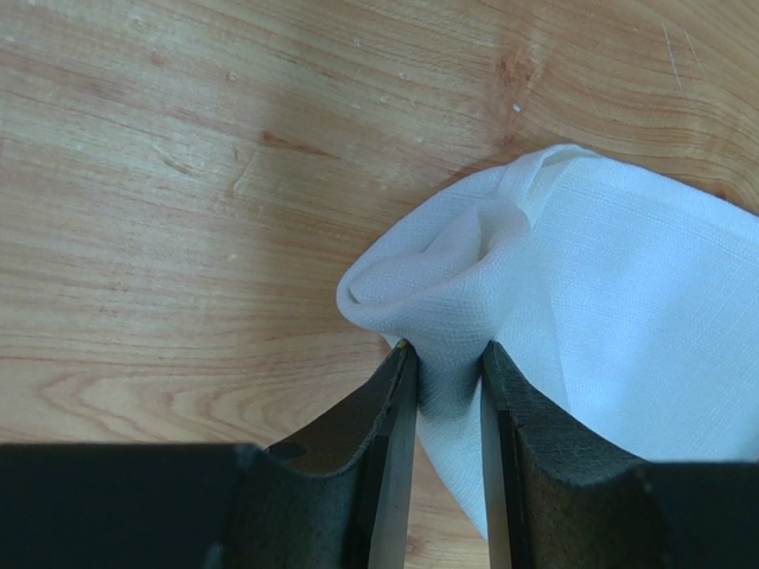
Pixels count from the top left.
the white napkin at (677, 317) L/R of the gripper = right
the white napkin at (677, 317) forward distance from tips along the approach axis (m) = 0.033
